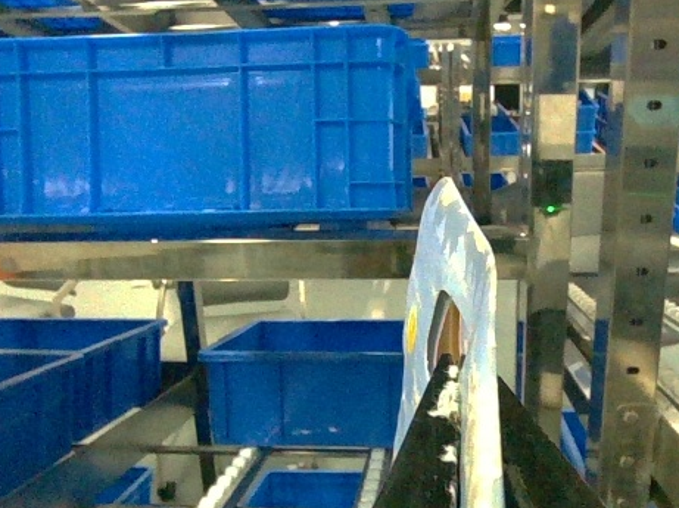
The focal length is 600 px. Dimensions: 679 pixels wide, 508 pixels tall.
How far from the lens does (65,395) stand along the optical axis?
1069 mm

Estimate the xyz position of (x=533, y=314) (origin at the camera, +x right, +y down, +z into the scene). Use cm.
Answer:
(17.5, 5.4, 51.6)

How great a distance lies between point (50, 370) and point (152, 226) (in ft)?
1.879

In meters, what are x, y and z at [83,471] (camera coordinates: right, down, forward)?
(-0.400, 0.345, 0.984)

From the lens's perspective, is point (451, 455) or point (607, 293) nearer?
point (451, 455)

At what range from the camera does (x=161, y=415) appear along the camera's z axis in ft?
4.045

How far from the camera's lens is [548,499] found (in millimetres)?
65

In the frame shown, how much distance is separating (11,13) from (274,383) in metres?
0.767

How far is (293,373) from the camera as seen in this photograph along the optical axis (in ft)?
3.404

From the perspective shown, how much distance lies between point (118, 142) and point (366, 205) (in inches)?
9.04

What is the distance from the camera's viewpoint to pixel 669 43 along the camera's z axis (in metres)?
0.454

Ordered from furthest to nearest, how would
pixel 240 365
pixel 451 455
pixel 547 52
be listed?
pixel 240 365
pixel 547 52
pixel 451 455

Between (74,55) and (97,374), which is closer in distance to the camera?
(74,55)

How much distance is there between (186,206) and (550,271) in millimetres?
329

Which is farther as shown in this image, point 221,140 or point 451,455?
point 221,140

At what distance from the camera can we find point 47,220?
56.8 cm

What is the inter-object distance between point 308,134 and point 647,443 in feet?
1.432

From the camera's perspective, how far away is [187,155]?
21.32 inches

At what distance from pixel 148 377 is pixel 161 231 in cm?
87.3

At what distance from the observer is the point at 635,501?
0.565m

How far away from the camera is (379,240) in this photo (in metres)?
0.516

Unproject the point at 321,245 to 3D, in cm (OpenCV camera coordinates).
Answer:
(-1.4, -0.8, 52.4)

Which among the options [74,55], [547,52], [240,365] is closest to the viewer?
[547,52]
